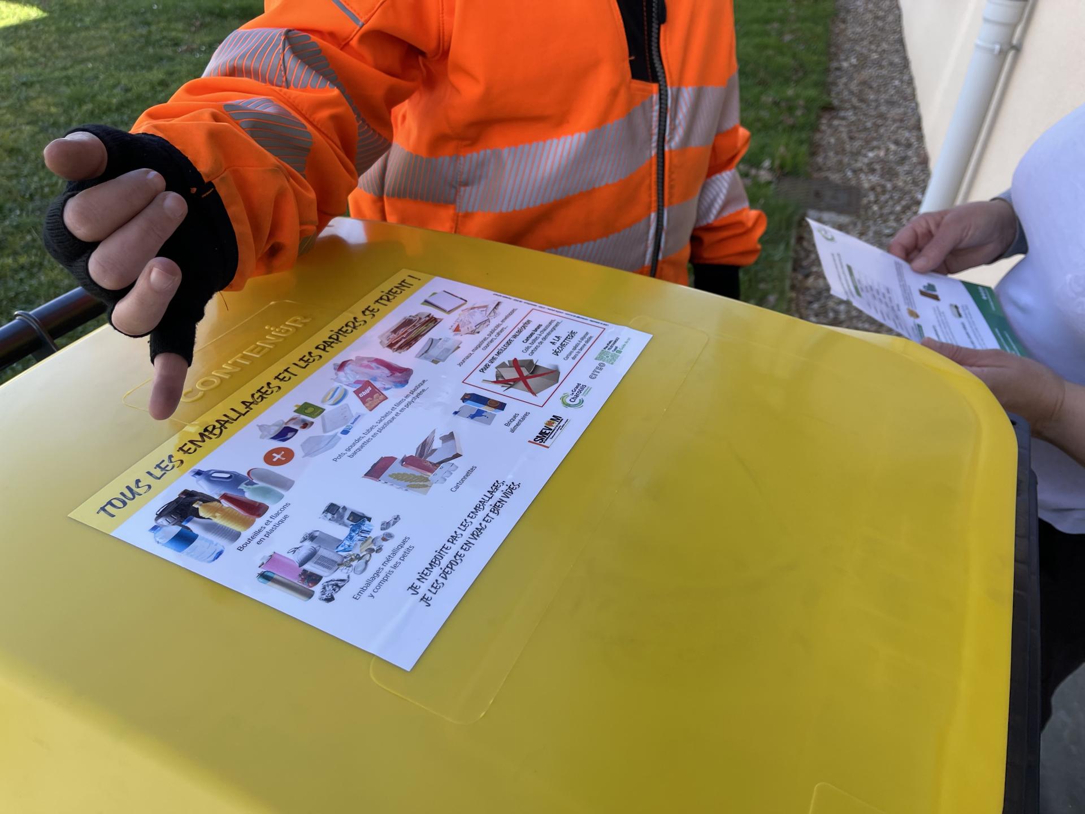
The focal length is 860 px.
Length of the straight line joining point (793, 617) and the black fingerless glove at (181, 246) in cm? around 37.2 centimetres
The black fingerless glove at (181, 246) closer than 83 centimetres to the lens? yes
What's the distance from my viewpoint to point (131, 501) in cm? around 43.5 centimetres
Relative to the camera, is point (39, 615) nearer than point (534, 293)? yes
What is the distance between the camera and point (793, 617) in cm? around 40.4 centimetres
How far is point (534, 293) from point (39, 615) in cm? around 33.6 centimetres
